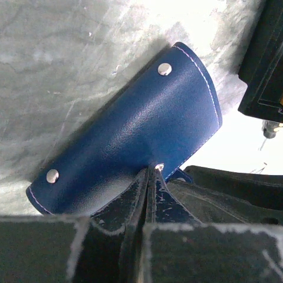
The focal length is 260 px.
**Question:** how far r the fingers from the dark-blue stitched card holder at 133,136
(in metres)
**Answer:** 0.030 m

